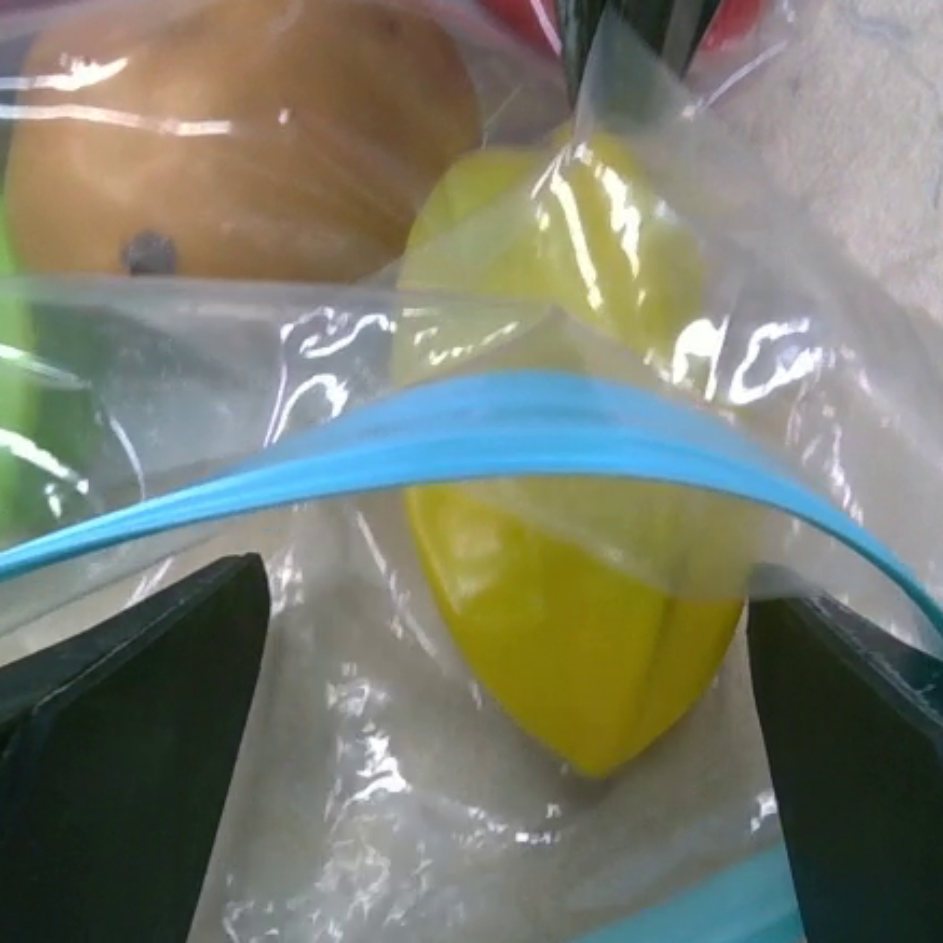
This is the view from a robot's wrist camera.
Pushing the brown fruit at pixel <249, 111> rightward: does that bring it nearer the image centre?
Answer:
Yes.
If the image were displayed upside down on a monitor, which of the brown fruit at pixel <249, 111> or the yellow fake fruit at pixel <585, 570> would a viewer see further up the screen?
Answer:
The yellow fake fruit.
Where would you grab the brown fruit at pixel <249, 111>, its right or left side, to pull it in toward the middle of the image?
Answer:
Right.
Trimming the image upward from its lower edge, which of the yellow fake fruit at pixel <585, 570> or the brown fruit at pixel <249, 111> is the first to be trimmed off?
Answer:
The yellow fake fruit.
